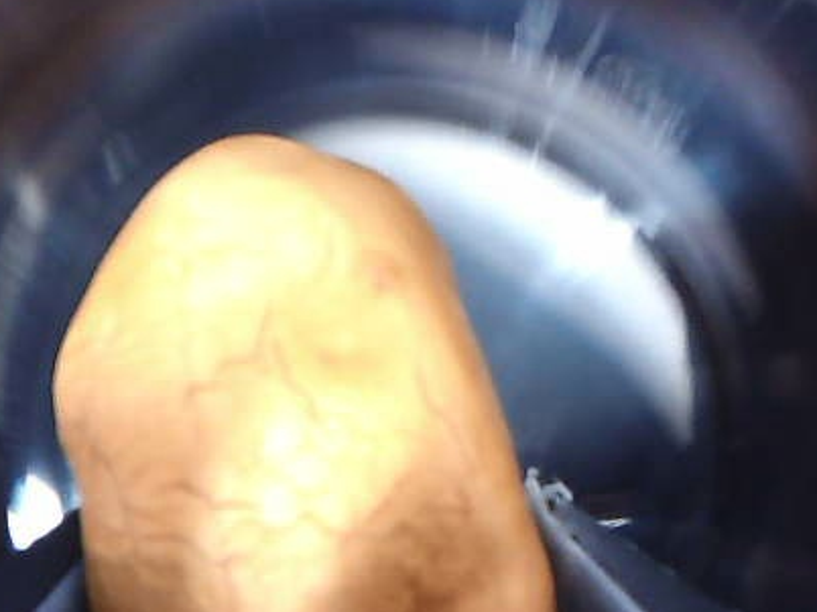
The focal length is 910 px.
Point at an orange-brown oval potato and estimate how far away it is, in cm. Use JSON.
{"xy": [299, 495], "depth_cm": 8.6}
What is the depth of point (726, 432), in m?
0.21
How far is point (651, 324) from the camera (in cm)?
21.5
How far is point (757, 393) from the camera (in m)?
0.21
